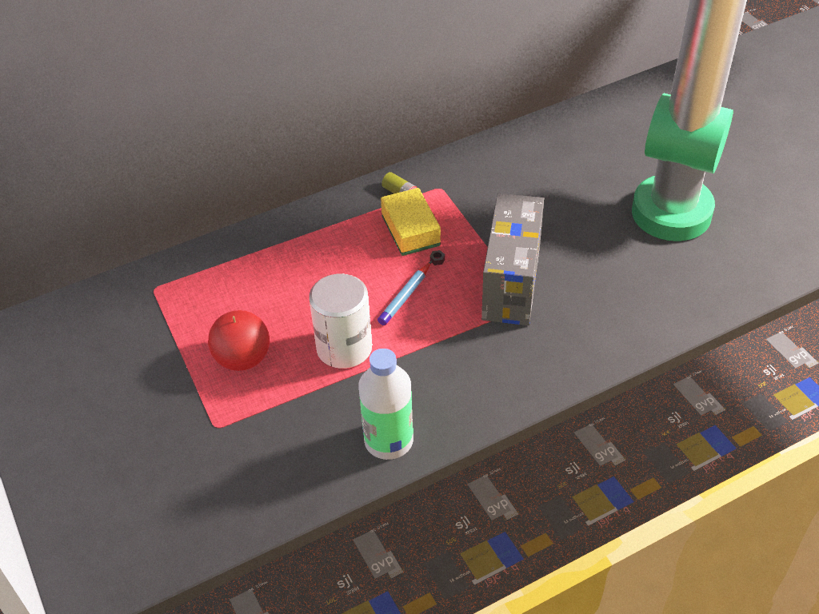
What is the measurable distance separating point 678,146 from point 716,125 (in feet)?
0.18

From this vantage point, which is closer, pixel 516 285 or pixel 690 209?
pixel 516 285

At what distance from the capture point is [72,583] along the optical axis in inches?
47.11

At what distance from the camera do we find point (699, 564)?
3.496 ft

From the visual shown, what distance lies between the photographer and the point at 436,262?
1.51 metres

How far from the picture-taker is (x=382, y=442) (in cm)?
126.9

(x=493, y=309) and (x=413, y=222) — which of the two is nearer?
(x=493, y=309)

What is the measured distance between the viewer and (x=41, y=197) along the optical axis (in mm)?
1655

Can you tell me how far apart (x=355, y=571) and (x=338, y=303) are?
41.67 inches

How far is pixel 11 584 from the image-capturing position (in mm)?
1017

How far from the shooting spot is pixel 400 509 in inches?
91.10

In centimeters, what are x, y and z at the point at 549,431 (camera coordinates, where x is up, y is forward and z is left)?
(-28.6, 244.1, -32.1)

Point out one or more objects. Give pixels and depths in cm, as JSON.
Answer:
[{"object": "nut", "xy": [437, 254], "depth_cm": 151.7}, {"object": "battery", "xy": [396, 183], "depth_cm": 159.3}]

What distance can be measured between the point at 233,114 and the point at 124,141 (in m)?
0.18

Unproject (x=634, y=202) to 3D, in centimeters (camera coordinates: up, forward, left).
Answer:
(15.2, 154.6, -32.8)

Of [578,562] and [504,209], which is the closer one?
[578,562]

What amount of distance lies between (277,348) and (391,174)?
0.35 metres

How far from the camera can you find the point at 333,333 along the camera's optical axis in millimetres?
1333
